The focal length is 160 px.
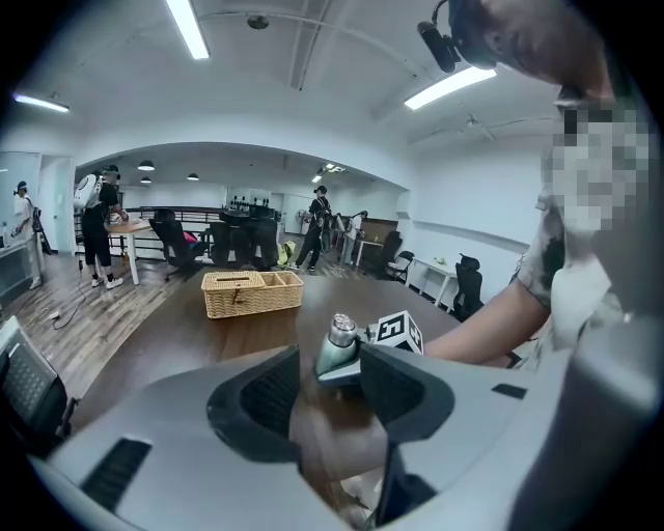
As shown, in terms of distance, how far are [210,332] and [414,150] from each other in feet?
15.314

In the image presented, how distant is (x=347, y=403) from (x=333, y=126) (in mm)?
3716

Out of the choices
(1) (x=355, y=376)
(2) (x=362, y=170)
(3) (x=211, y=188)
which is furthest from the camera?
(3) (x=211, y=188)

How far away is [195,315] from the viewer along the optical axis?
1.216 feet

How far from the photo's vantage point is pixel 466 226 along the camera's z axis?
7.554 feet

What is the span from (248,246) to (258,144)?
1937mm

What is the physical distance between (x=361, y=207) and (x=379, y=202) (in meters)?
0.724

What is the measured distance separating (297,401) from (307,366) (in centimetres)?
9.1

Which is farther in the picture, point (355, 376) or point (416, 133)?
point (416, 133)

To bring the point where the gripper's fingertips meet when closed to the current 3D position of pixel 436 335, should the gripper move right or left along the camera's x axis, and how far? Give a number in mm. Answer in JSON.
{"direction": "right", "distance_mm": 395}

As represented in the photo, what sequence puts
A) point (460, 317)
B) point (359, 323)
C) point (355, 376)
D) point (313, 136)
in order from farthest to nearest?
point (313, 136)
point (460, 317)
point (359, 323)
point (355, 376)

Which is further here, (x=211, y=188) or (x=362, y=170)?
(x=211, y=188)

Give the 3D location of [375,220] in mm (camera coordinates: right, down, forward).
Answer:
(1419, -1543, 5041)

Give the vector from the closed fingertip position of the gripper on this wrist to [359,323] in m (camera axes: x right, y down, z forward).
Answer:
(0.088, 0.150, 0.427)

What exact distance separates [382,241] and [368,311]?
4451 millimetres

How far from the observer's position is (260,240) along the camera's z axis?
1.934 meters

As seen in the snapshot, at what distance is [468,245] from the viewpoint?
7.671ft

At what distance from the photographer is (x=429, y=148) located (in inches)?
111.57

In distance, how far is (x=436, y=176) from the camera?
2786 millimetres

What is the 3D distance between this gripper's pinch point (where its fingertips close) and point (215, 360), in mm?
347

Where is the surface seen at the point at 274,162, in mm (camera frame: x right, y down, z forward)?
(-1845, -3308, 4274)

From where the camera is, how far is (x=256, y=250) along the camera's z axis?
202.0cm

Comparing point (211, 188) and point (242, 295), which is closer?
point (242, 295)

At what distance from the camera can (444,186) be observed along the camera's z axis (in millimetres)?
2634

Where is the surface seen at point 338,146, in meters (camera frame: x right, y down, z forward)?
(0.118, -2.325, 2.609)

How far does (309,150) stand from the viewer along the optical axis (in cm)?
250.2

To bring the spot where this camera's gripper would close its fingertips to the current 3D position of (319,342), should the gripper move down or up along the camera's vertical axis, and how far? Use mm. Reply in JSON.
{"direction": "down", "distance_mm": 159}
